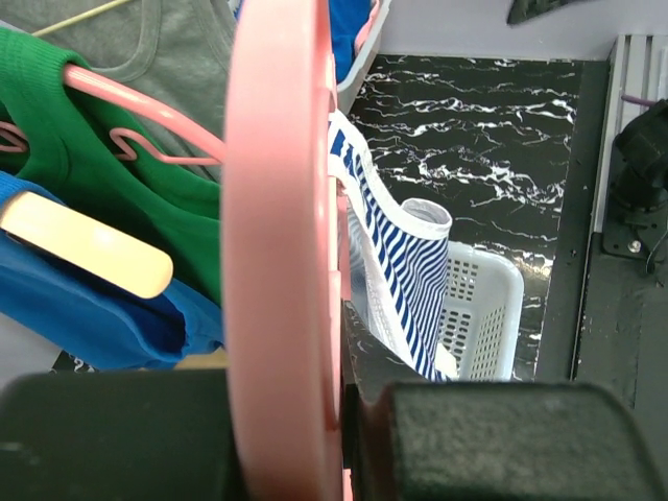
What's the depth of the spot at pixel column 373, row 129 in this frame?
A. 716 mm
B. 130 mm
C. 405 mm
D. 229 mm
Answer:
A
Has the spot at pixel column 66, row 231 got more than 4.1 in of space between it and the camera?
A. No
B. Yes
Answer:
B
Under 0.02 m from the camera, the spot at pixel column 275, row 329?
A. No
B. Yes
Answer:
A
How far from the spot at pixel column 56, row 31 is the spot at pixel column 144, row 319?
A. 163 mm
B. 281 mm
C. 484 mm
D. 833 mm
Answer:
B
